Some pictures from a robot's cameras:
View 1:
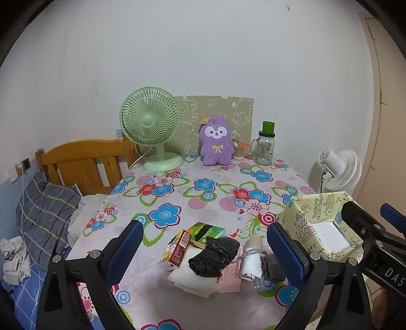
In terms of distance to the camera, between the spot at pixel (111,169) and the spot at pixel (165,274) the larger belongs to the spot at pixel (111,169).
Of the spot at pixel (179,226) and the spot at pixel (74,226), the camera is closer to the spot at pixel (179,226).
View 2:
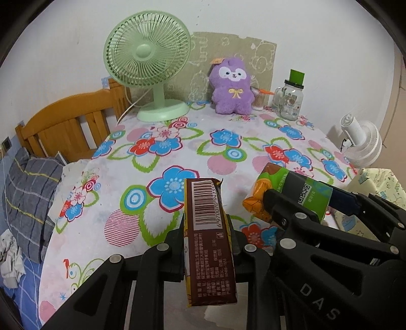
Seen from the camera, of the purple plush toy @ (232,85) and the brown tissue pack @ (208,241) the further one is the purple plush toy.
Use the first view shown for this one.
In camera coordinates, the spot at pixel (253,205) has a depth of sixteen inches.
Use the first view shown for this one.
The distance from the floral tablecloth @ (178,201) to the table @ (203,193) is three inches.
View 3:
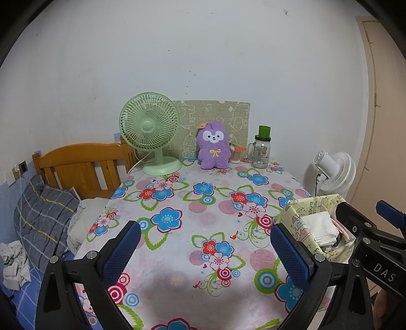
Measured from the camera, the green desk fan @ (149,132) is nineteen inches away.
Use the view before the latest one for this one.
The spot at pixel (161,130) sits fifteen inches from the camera.
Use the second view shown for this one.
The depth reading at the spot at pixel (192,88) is twenty-one inches.
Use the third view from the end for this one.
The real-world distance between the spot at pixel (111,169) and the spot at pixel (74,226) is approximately sixteen inches.
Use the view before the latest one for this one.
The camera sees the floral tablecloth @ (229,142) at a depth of thirteen inches.
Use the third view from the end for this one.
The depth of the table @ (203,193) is eighteen inches.
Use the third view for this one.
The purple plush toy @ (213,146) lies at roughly twenty-five inches from the camera.
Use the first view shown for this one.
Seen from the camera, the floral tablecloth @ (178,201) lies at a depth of seventeen inches.
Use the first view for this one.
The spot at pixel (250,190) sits nineteen inches from the camera.
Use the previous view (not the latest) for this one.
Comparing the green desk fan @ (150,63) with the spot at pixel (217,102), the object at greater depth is the spot at pixel (217,102).
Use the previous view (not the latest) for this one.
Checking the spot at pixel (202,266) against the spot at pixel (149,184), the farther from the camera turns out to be the spot at pixel (149,184).
